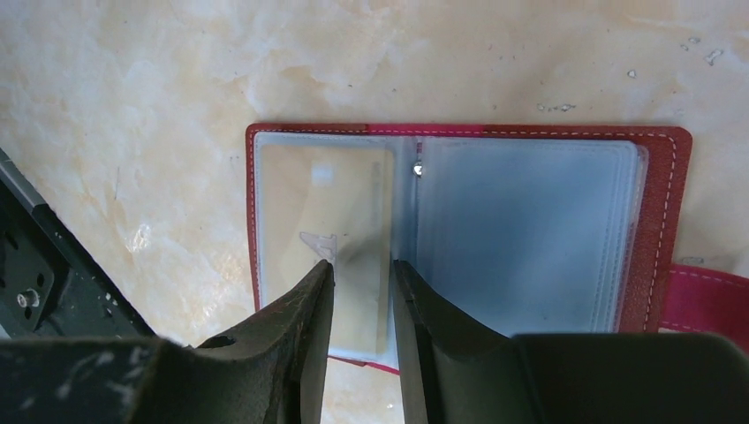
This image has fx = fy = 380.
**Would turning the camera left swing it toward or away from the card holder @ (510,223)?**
away from

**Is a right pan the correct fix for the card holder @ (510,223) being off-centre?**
yes

